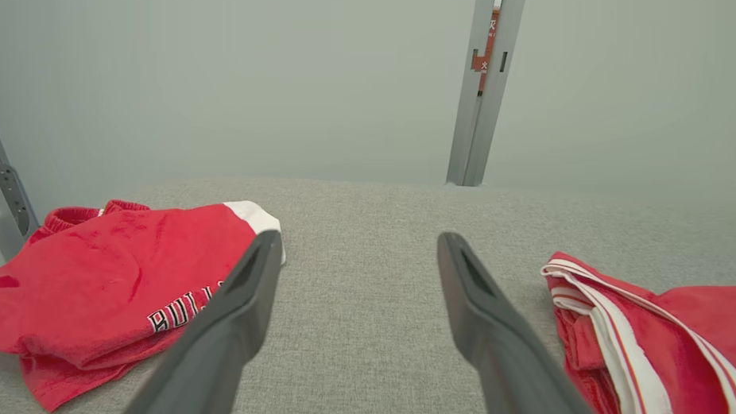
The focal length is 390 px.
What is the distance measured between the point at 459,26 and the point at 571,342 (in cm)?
58.5

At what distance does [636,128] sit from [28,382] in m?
0.949

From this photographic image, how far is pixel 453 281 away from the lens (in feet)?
0.305

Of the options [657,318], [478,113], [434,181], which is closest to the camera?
[657,318]

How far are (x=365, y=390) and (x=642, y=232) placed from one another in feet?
1.158

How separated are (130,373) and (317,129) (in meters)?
0.599

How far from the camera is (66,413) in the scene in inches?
8.11

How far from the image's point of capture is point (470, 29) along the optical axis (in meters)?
0.687

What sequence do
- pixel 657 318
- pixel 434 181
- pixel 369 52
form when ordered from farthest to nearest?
pixel 434 181 → pixel 369 52 → pixel 657 318

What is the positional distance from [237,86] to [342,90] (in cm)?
20.0

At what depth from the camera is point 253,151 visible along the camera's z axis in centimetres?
78.6

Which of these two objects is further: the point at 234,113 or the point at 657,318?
the point at 234,113

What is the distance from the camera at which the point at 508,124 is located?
30.21 inches

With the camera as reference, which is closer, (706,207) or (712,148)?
(706,207)

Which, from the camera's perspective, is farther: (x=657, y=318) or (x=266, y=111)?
(x=266, y=111)

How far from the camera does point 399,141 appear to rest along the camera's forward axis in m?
0.780

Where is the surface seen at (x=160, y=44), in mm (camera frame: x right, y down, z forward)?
(-375, -297, 684)

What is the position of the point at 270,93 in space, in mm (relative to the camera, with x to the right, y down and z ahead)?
(-185, -215, 731)

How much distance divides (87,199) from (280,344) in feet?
2.683

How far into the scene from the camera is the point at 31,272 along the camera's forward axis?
25.8 centimetres

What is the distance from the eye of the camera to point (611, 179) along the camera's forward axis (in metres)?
0.824

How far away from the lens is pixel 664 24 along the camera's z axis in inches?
26.94

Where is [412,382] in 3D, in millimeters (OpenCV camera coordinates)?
(28, 110, 240)
